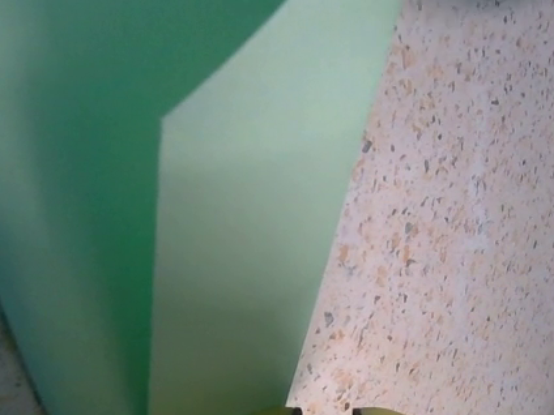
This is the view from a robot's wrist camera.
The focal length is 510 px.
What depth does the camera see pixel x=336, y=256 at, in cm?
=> 10.2 centimetres.
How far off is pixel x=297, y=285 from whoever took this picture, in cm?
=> 9.4 centimetres.
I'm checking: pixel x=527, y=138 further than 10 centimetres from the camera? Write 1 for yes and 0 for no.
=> 1
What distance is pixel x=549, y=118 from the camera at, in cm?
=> 18.6 centimetres.
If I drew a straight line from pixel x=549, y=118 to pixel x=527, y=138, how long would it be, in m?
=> 0.023 metres.
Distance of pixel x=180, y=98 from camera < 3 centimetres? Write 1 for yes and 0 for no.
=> 0
